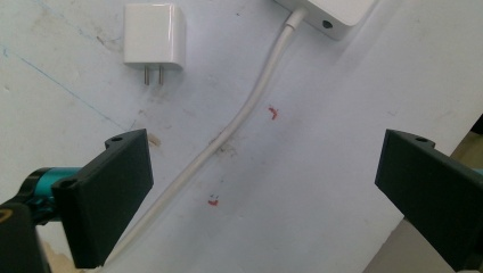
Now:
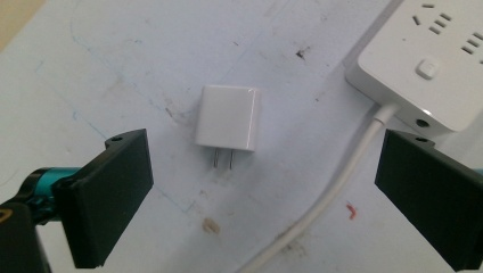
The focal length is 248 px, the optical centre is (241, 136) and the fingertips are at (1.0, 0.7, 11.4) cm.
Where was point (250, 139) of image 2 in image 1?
[173, 52]
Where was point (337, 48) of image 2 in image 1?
out of view
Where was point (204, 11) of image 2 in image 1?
out of view
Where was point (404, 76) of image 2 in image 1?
out of view
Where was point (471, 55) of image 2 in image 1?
out of view
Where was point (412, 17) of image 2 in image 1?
out of view
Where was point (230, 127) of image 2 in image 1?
[154, 43]
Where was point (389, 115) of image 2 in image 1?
[298, 20]
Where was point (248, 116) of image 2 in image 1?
[170, 31]
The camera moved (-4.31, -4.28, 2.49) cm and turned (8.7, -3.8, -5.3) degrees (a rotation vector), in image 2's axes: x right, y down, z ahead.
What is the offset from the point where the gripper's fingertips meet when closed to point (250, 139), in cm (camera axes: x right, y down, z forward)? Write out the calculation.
In image 1: (173, 52)
Lens distortion: small
Corrected for the turn = (173, 52) rotated by (-8.7, 3.8, 5.3) degrees = (199, 88)
Disparity in x = 199 - 250 = -51 px
Pixels from centre = 199 - 241 = -42 px
Depth = (focal length × move right - pixels from centre × move ahead) / disparity = (248 × (-4.31) - (-42) × 2.49) / (-51) = (-1068.88 - (-104.58)) / (-51) = -964.3 / (-51) = 18.9 cm
Right of the camera = (x - centre x) × depth / focal length = (250 - 241) × 18.9 / 248 = 0.7 cm
Down from the camera = (y - centre y) × depth / focal length = (139 - 136) × 18.9 / 248 = 0.2 cm
From the fingertips = (right, down, depth) - fingertips = (0.7, 0.2, 18.9) - (1.0, 0.7, 11.4) = (-0.3, -0.5, 7.5) cm
Between the fingers? no
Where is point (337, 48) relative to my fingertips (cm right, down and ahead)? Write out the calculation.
In image 1: out of view, so can't triangulate
Estimated depth ≈ 21.2 cm
Right of the camera = (x - centre x) × depth / focal length = (337 - 241) × 21.2 / 248 = 8.2 cm
Down from the camera = (y - centre y) × depth / focal length = (48 - 136) × 21.2 / 248 = -7.5 cm
From the fingertips = (right, down, depth) - fingertips = (8.2, -7.5, 21.2) - (1.0, 0.7, 11.4) = (7.2, -8.2, 9.8) cm
Between the fingers? no
